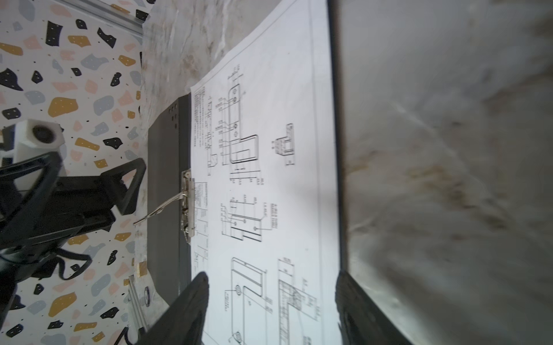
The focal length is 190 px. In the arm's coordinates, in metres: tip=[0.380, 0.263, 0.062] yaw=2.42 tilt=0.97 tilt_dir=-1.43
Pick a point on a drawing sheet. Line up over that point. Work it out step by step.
Drawing sheet: pixel (265, 250)
Going straight down, the gripper lands at: (317, 260)
Error right in the picture ≈ -0.048 m
Error up in the picture ≈ -0.004 m
Picture right, in the arm's axes = (cos(yaw), sin(yaw)) = (cos(2.42), sin(2.42)) = (-0.751, 0.661)
Picture up, in the arm's axes = (-sin(yaw), cos(yaw)) = (-0.661, -0.751)
Move = error right × picture right + error up × picture up = -0.048 × (-0.751, 0.661) + (-0.004) × (-0.661, -0.751) = (0.039, -0.029) m
Goal = tip + move = (0.380, 0.263) + (0.039, -0.029) = (0.419, 0.234) m
Length of the move = √(0.039² + (-0.029)²) = 0.049 m
Already lined up (within 0.02 m)? 0.049 ≥ 0.02, so no
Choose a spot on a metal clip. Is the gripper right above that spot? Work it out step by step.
Metal clip: pixel (189, 189)
Going straight down, the gripper lands at: (317, 260)
Error right in the picture ≈ -0.196 m
Error up in the picture ≈ 0.042 m
Picture right, in the arm's axes = (cos(yaw), sin(yaw)) = (cos(2.42), sin(2.42)) = (-0.751, 0.661)
Picture up, in the arm's axes = (-sin(yaw), cos(yaw)) = (-0.661, -0.751)
Move = error right × picture right + error up × picture up = -0.196 × (-0.751, 0.661) + 0.042 × (-0.661, -0.751) = (0.119, -0.161) m
Goal = tip + move = (0.380, 0.263) + (0.119, -0.161) = (0.499, 0.102) m
Length of the move = √(0.119² + (-0.161)²) = 0.200 m
Lined up (within 0.02 m)? 0.200 ≥ 0.02, so no
